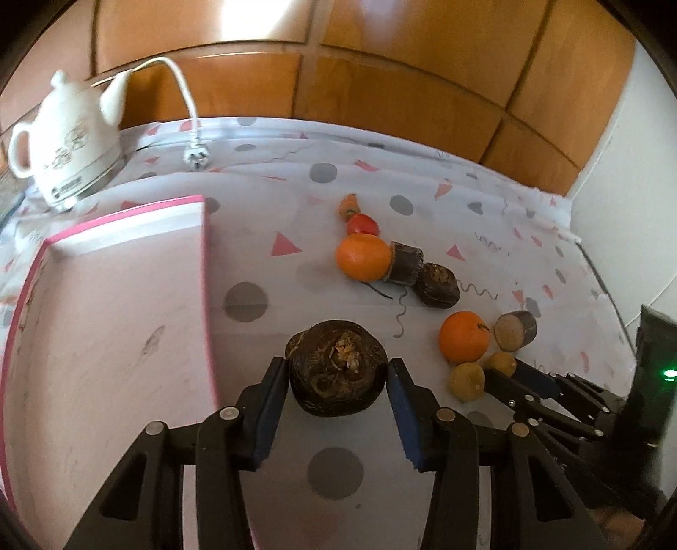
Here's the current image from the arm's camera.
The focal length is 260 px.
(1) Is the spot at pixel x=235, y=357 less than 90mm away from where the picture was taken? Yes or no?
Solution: No
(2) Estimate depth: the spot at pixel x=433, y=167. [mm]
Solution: The spot at pixel x=433, y=167 has a depth from the camera of 383mm.
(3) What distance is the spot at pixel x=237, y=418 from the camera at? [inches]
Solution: The spot at pixel x=237, y=418 has a depth from the camera of 2.8in.
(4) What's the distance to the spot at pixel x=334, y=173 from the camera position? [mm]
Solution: The spot at pixel x=334, y=173 lies at roughly 273mm from the camera.
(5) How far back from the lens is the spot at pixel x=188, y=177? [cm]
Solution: The distance from the camera to the spot at pixel x=188, y=177 is 21.7cm.
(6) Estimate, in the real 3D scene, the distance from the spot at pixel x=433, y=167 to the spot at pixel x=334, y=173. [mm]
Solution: The direct distance between the spot at pixel x=433, y=167 and the spot at pixel x=334, y=173 works out to 216mm.
